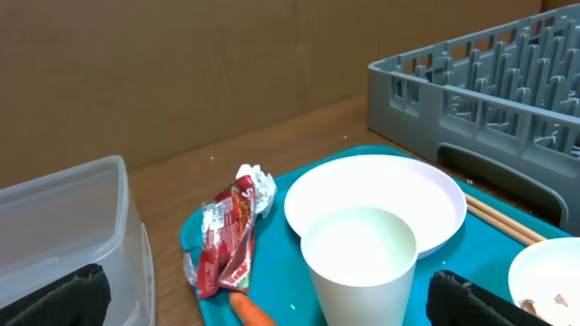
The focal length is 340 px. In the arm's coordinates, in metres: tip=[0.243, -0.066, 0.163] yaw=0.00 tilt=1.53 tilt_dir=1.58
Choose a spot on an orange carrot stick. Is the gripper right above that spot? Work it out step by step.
Orange carrot stick: at (251, 314)
Where the gripper would land: below the picture
Gap right in the picture: about -0.042 m
Gap up in the picture: about 0.116 m
Picture right, in the arm's axes = (cos(yaw), sin(yaw)) = (cos(0.00), sin(0.00)) = (1.000, 0.000)
Picture up, in the arm's axes = (-sin(yaw), cos(yaw)) = (0.000, 1.000)
Move = gap right * picture right + gap up * picture up = -0.042 * (1.000, 0.000) + 0.116 * (0.000, 1.000) = (-0.042, 0.116) m
Target = tip + move = (0.243, -0.066) + (-0.042, 0.116) = (0.201, 0.050) m
Distance to move = sqrt((-0.042)^2 + 0.116^2) = 0.123 m
Lined up (within 0.02 m)? 0.123 >= 0.02, so no
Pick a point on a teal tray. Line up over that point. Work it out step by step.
Teal tray: at (476, 255)
Where the gripper would land: below the picture
Gap right in the picture: about 0.162 m
Gap up in the picture: about 0.160 m
Picture right, in the arm's axes = (cos(yaw), sin(yaw)) = (cos(0.00), sin(0.00)) = (1.000, 0.000)
Picture up, in the arm's axes = (-sin(yaw), cos(yaw)) = (0.000, 1.000)
Move = gap right * picture right + gap up * picture up = 0.162 * (1.000, 0.000) + 0.160 * (0.000, 1.000) = (0.162, 0.160) m
Target = tip + move = (0.243, -0.066) + (0.162, 0.160) = (0.405, 0.094) m
Distance to move = sqrt(0.162^2 + 0.160^2) = 0.228 m
Lined up before the move (within 0.02 m)? 0.228 >= 0.02, so no
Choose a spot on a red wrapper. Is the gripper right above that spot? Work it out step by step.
Red wrapper: at (228, 225)
Where the gripper would land: below the picture
Gap right in the picture: about -0.071 m
Gap up in the picture: about 0.224 m
Picture right, in the arm's axes = (cos(yaw), sin(yaw)) = (cos(0.00), sin(0.00)) = (1.000, 0.000)
Picture up, in the arm's axes = (-sin(yaw), cos(yaw)) = (0.000, 1.000)
Move = gap right * picture right + gap up * picture up = -0.071 * (1.000, 0.000) + 0.224 * (0.000, 1.000) = (-0.071, 0.224) m
Target = tip + move = (0.243, -0.066) + (-0.071, 0.224) = (0.172, 0.158) m
Distance to move = sqrt((-0.071)^2 + 0.224^2) = 0.235 m
Lined up (within 0.02 m)? 0.235 >= 0.02, so no
